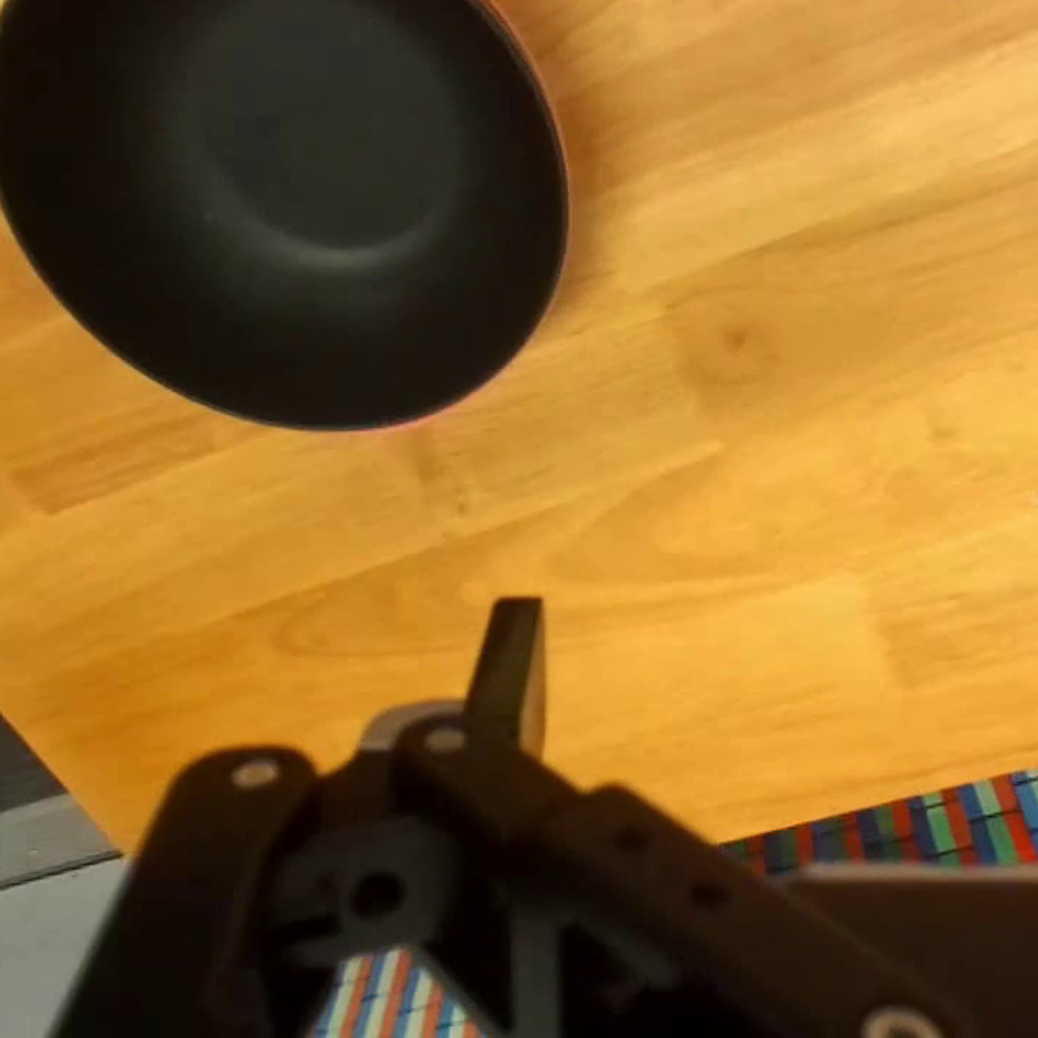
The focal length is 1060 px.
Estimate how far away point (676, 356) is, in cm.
42.6
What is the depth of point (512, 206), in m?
0.356
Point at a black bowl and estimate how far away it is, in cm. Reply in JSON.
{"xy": [310, 202], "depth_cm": 38.1}
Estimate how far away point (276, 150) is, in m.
0.372
